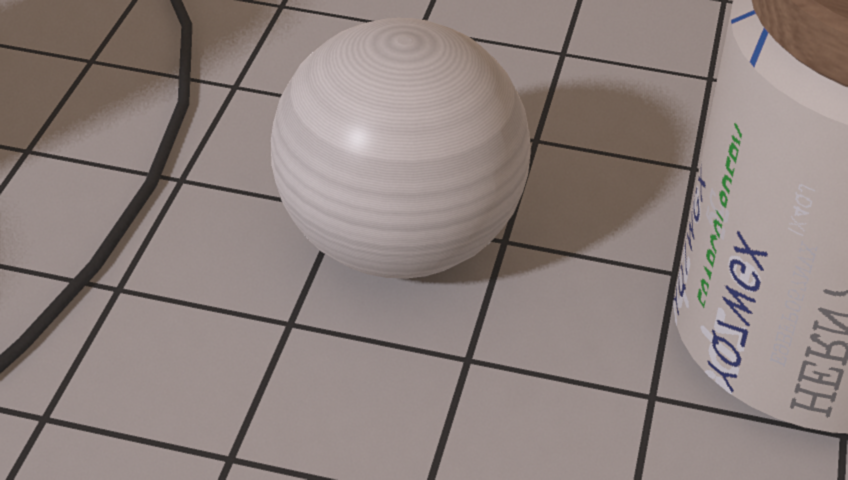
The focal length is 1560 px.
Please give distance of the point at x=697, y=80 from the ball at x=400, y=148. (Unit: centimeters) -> 15.2 centimetres
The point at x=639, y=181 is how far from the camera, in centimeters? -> 44.9 centimetres
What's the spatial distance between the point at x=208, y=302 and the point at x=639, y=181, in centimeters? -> 13.0 centimetres
